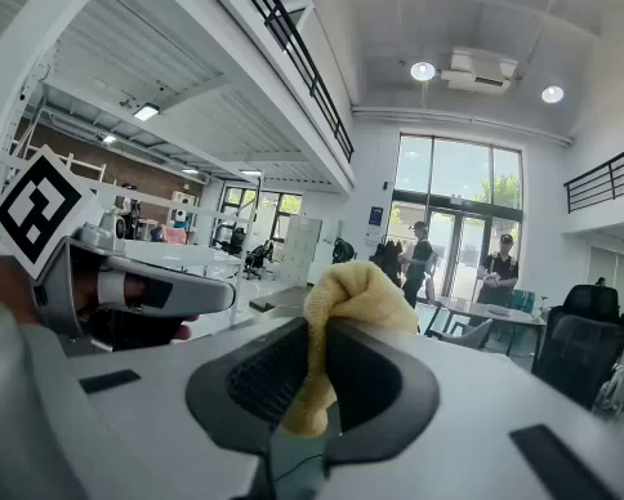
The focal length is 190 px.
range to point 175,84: 1.67 m
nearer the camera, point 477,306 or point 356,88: Point 477,306
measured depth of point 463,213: 3.85 m
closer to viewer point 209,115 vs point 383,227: Point 209,115
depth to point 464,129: 3.49 m
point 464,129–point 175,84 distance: 6.01 m
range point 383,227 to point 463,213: 2.02 m
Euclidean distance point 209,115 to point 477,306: 4.44 m
